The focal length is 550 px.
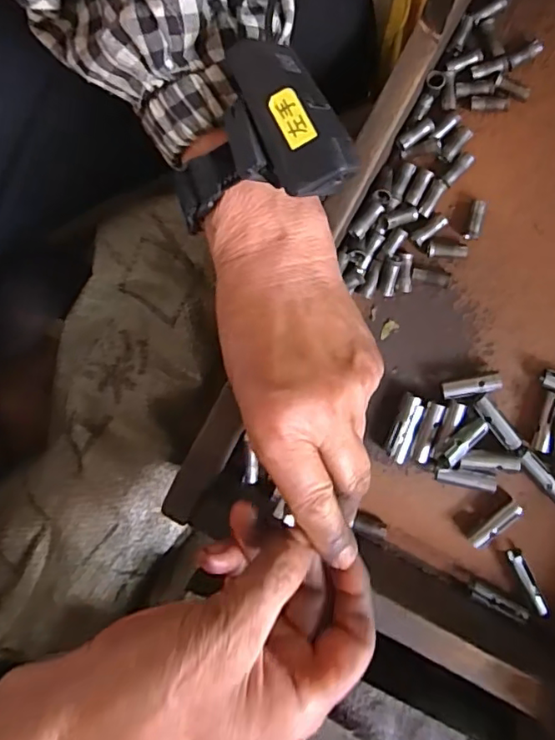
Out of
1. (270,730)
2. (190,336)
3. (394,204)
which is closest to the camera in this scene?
(270,730)

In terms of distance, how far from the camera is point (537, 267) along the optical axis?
321 mm

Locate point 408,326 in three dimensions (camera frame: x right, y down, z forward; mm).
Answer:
(86, -32, 345)

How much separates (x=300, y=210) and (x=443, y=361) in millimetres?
146

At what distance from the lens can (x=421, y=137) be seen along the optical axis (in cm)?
30.9

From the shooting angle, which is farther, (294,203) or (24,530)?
(24,530)

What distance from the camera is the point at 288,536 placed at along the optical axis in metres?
0.27

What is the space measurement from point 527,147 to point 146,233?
9.92 inches

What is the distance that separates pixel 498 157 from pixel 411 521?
238mm

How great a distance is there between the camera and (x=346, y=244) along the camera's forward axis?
0.33 meters

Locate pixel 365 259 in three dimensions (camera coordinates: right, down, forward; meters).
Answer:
(0.058, -0.073, 0.334)

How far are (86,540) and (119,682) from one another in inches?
5.51

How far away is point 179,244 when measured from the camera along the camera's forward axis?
0.36m

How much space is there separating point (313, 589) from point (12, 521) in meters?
0.20

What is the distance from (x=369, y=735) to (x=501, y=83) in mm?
384

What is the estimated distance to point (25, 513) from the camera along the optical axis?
0.39 metres

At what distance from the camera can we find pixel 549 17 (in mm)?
294

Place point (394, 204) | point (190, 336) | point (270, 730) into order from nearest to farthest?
point (270, 730), point (394, 204), point (190, 336)

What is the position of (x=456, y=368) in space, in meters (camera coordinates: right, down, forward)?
(0.117, -0.005, 0.342)

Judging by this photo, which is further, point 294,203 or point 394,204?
point 394,204

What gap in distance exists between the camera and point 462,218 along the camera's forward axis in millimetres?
328

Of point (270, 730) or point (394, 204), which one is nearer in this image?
point (270, 730)

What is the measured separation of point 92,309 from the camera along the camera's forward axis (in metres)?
0.39
